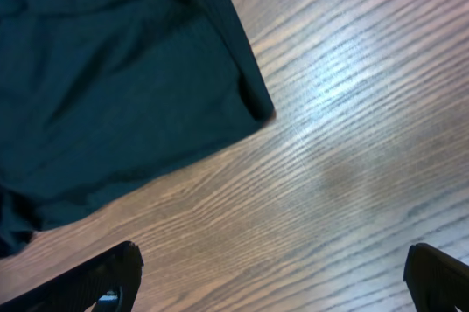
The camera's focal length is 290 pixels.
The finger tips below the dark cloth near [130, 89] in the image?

yes

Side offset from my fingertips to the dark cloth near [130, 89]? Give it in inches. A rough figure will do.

5 to the left

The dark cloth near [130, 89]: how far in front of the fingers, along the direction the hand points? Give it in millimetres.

195

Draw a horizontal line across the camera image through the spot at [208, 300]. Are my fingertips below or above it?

above

